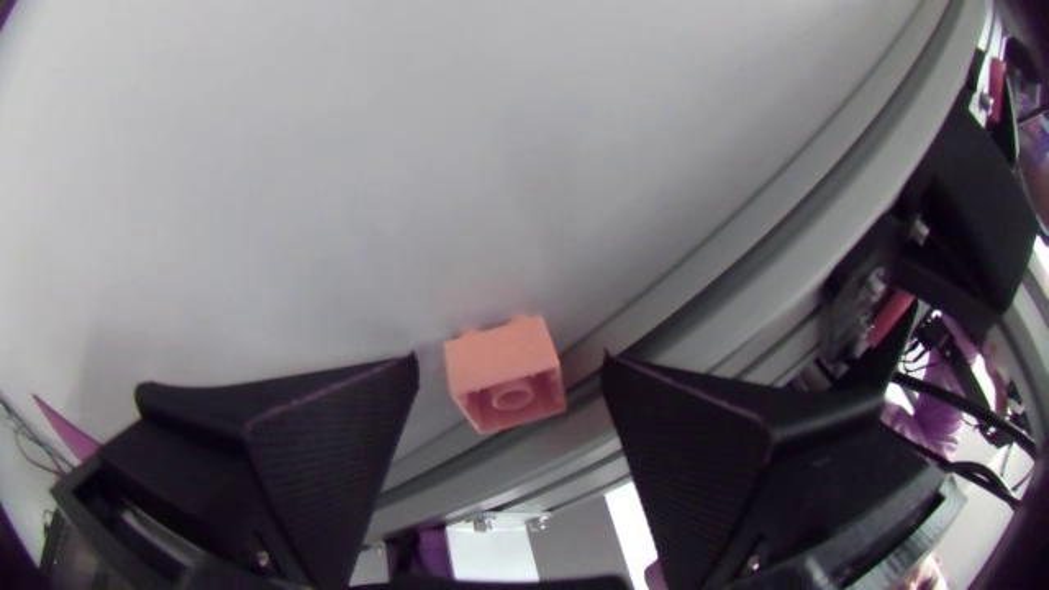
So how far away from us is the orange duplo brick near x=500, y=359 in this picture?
Its depth is about 4.0 in.
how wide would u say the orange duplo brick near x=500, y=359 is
1.2 in
